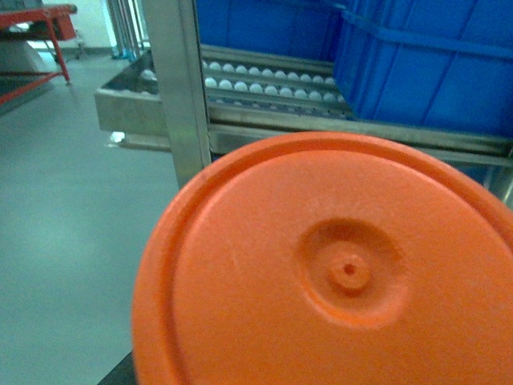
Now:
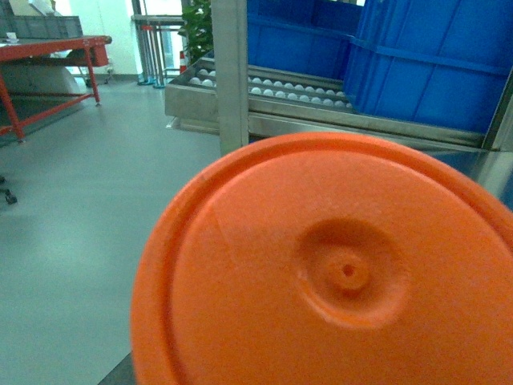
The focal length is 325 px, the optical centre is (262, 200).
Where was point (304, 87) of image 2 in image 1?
[286, 74]
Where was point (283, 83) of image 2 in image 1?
[260, 70]
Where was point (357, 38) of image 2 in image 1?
[350, 11]
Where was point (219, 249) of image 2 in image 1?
moved
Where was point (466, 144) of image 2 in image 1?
[488, 153]
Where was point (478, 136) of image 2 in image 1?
[503, 142]
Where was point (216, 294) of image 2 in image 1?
moved
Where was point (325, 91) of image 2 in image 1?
[311, 77]
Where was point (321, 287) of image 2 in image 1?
moved
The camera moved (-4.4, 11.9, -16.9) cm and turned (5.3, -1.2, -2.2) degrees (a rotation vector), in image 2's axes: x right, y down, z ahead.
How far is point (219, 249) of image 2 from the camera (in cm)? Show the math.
Same point in image 1: it moved, so can't triangulate
Estimated depth: about 7.2 cm
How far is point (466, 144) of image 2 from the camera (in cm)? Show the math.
Same point in image 1: (488, 153)
Lens distortion: small
Corrected for the turn = (488, 153) rotated by (-5.3, 1.2, 2.2) degrees = (497, 192)
Disparity in y = 192 - 144 = 48 px
Pixels from centre = 192 - 200 = -8 px
Depth = (focal length * move down - pixels from centre * move ahead) / disparity = (325 * 11.9 - (-8) * (-16.9)) / 48 = (3867.5 - 135.2) / 48 = 3732.3 / 48 = 77.8 cm
